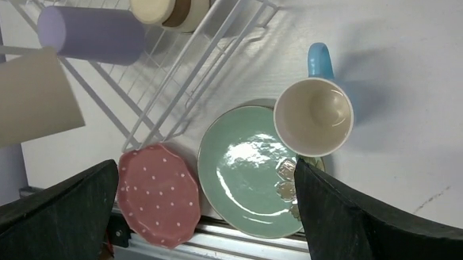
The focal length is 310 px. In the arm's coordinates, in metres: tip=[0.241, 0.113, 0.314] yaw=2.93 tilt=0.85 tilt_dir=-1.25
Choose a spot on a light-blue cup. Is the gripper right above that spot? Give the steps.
Light-blue cup: at (314, 111)
Spot straight below the gripper: (329, 109)
Error right in the picture ~ -0.018 m
Error up in the picture ~ -0.003 m
Picture right, in the arm's axes = (cos(yaw), sin(yaw)) = (cos(2.93), sin(2.93)) = (-0.978, 0.210)
Picture up, in the arm's axes = (-sin(yaw), cos(yaw)) = (-0.210, -0.978)
Move = error right * picture right + error up * picture up = -0.018 * (-0.978, 0.210) + (-0.003) * (-0.210, -0.978) = (0.018, -0.001) m
Target = tip + move = (0.241, 0.113) + (0.018, -0.001) = (0.259, 0.112) m
Length of the move = sqrt(0.018**2 + (-0.001)**2) = 0.018 m
Lined up (within 0.02 m)? 0.018 < 0.02, so yes
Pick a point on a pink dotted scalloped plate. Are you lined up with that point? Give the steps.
Pink dotted scalloped plate: at (158, 187)
Spot straight below the gripper: (329, 109)
Error right in the picture ~ -0.288 m
Error up in the picture ~ -0.158 m
Picture right, in the arm's axes = (cos(yaw), sin(yaw)) = (cos(2.93), sin(2.93)) = (-0.978, 0.210)
Picture up, in the arm's axes = (-sin(yaw), cos(yaw)) = (-0.210, -0.978)
Move = error right * picture right + error up * picture up = -0.288 * (-0.978, 0.210) + (-0.158) * (-0.210, -0.978) = (0.315, 0.094) m
Target = tip + move = (0.241, 0.113) + (0.315, 0.094) = (0.556, 0.207) m
Length of the move = sqrt(0.315**2 + 0.094**2) = 0.329 m
Lined up (within 0.02 m)? 0.329 >= 0.02, so no
